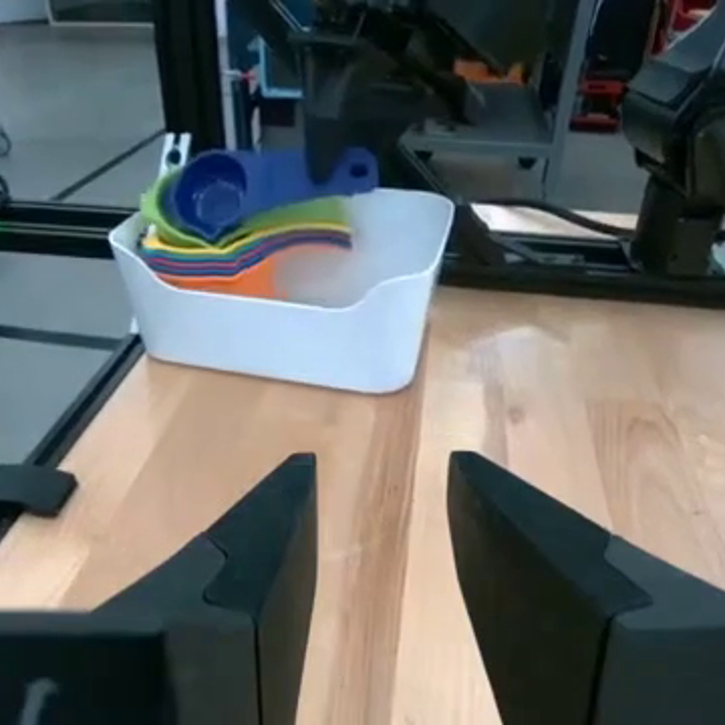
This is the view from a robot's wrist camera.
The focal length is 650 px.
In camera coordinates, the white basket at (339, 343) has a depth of 37.3 cm.
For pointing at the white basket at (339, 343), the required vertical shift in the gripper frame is down.
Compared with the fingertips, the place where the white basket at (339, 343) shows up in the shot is higher.
